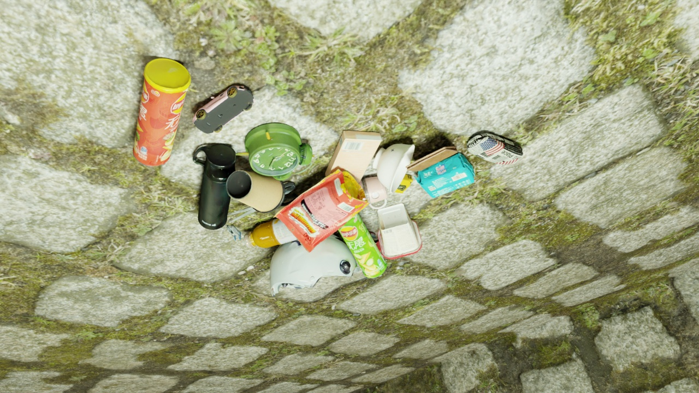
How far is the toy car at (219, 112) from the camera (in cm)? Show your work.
Opposite edges: (197, 128), (250, 90)
Actual size across the view ≈ 11.8 cm
Apparent size = √((250 − 197)² + (128 − 90)²) = 65 px
Focal length ≈ 500 px
Distance from the camera = focal length × actual size / apparent size = 500 × 11.8 / 65 = 90.8 cm
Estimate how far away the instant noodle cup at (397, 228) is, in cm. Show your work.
Opposite edges: (390, 206), (404, 256)
Actual size across the view ≈ 14.2 cm
Apparent size = √((404 − 390)² + (256 − 206)²) = 52 px
Distance from the camera = focal length × actual size / apparent size = 500 × 14.2 / 52 = 136.5 cm
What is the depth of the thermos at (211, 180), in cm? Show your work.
Opposite edges: (213, 142), (213, 229)
Actual size across the view ≈ 19.1 cm
Apparent size = 229 − 142 = 87 px
Distance from the camera = focal length × actual size / apparent size = 500 × 19.1 / 87 = 109.8 cm
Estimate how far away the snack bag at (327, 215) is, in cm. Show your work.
Opposite edges: (292, 233), (357, 181)
Actual size across the view ≈ 19.2 cm
Apparent size = √((357 − 292)² + (233 − 181)²) = 83 px
Distance from the camera = focal length × actual size / apparent size = 500 × 19.2 / 83 = 115.7 cm
